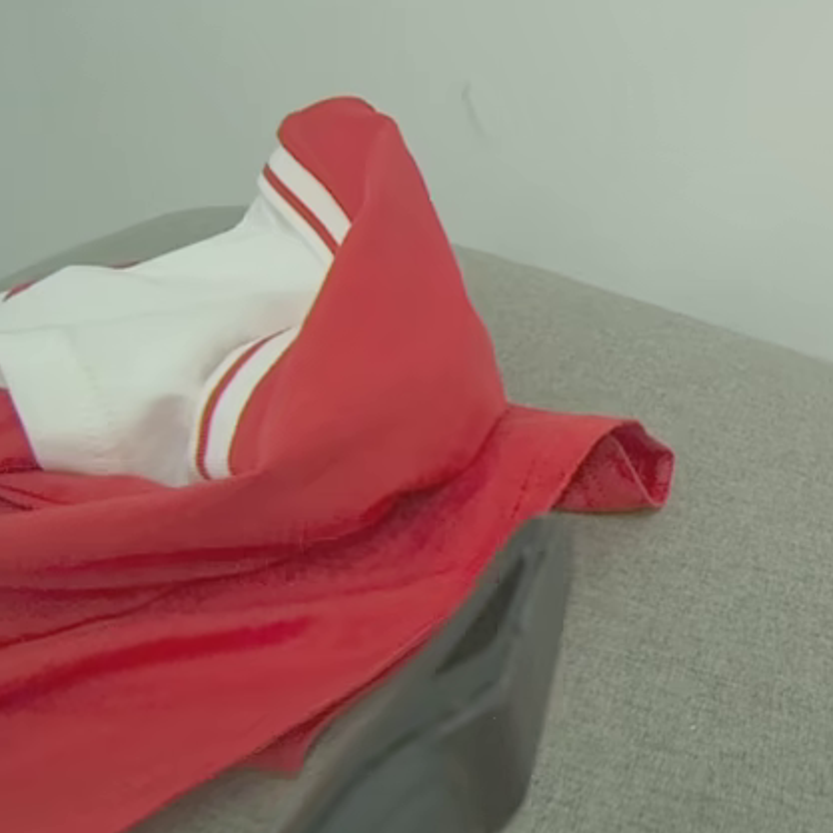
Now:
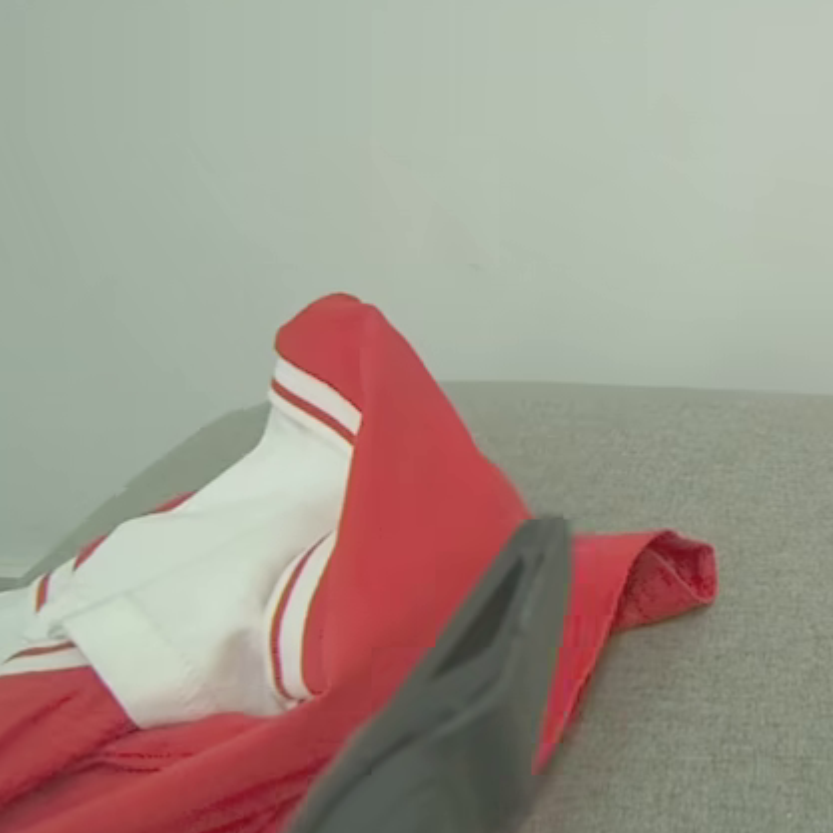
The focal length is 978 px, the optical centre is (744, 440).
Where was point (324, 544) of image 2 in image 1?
[282, 337]
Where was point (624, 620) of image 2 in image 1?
[569, 500]
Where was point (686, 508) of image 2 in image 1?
[652, 416]
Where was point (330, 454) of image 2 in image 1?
[308, 256]
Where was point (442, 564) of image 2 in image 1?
[404, 384]
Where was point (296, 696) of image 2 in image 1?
[215, 475]
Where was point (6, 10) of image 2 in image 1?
out of view
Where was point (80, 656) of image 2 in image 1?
out of view
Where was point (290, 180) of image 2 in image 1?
out of view
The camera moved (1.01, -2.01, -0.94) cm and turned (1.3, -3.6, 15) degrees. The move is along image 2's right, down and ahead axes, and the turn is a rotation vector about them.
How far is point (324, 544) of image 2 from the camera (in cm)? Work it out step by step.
In image 1: (282, 337)
Lens distortion: small
Corrected for the turn = (282, 337) rotated by (-1.3, 3.6, -15) degrees = (347, 473)
Disparity in y = 473 − 544 = -71 px
Pixels from centre = 473 − 440 = 33 px
Depth = (focal length × move down − pixels from centre × move ahead) ÷ disparity = (978 × (-2.01) − 33 × (-0.94)) ÷ (-71) = (-1965.78 − (-31.02)) ÷ (-71) = -1934.76 ÷ (-71) = 27.3 cm
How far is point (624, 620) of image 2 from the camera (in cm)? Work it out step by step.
In image 1: (569, 500)
Lens distortion: small
Corrected for the turn = (569, 500) rotated by (-1.3, 3.6, -15) degrees = (655, 556)
Disparity in y = 556 − 620 = -64 px
Pixels from centre = 556 − 440 = 116 px
Depth = (focal length × move down − pixels from centre × move ahead) ÷ disparity = (978 × (-2.01) − 116 × (-0.94)) ÷ (-64) = (-1965.78 − (-109.04)) ÷ (-64) = -1856.74 ÷ (-64) = 29.0 cm
